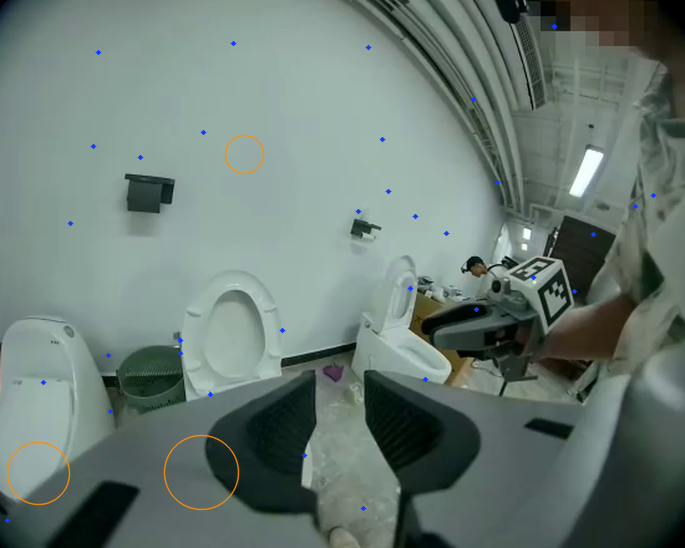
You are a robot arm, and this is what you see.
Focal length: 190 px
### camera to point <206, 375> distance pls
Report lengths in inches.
approximately 21.2 inches

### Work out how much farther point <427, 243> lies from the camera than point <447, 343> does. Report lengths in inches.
approximately 65.8 inches

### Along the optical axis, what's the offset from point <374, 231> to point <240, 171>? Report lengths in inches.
approximately -24.0 inches

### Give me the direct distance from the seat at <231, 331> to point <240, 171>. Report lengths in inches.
approximately 27.7 inches

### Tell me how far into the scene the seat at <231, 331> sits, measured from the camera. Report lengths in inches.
approximately 24.3 inches

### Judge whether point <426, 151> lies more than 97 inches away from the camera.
no

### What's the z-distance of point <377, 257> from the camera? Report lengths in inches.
approximately 58.2 inches

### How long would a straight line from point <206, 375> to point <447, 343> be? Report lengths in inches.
approximately 29.8 inches

